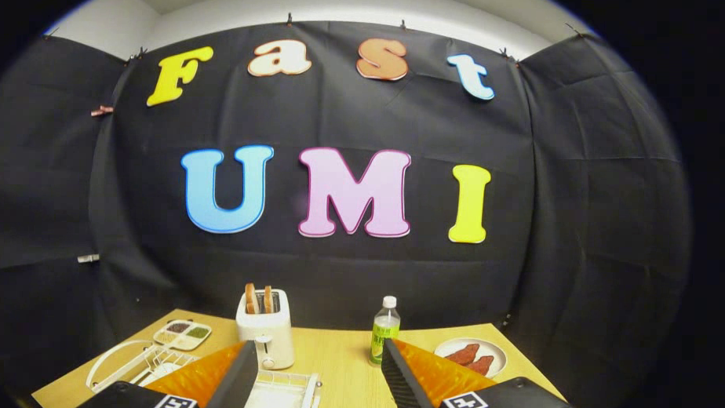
**Question:** Any idea how far the small divided tray at x=182, y=333 is from the white toaster at x=264, y=326?
**Answer:** 0.341 m.

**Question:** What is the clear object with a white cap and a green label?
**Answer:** A plastic drink bottle

**Question:** Checking: how far is the spot at x=289, y=202 from my camera right now?
**Answer:** 0.748 m.

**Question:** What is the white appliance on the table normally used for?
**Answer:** It is used for toasting slices of bread.

**Question:** Quick one: depth of the white toaster at x=264, y=326?
**Answer:** 0.441 m.

**Question:** Is the distance from the camera to the spot at x=417, y=100 greater than the distance to the small divided tray at x=182, y=333? Reply YES or NO.
**Answer:** YES.

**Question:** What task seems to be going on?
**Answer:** Possibly preparing or serving breakfast

